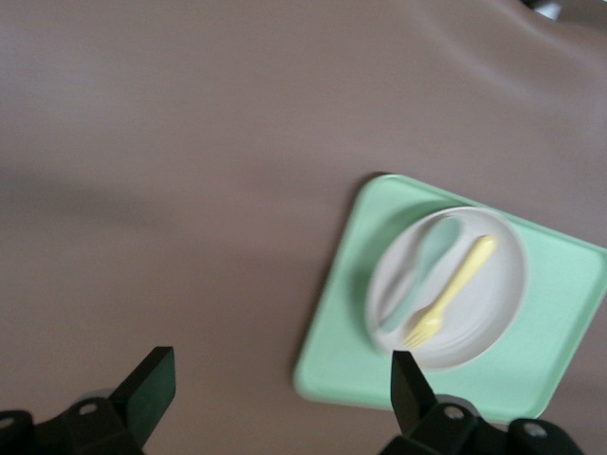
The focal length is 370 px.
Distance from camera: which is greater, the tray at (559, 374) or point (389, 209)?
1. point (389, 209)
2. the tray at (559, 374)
2.
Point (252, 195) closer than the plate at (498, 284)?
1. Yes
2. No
1.
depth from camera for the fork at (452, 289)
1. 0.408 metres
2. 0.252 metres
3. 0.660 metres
1.
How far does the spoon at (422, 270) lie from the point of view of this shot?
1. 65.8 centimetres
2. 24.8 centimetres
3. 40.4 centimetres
3.
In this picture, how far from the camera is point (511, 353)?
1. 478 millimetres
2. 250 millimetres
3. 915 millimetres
1.
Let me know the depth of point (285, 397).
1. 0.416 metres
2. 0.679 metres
1.
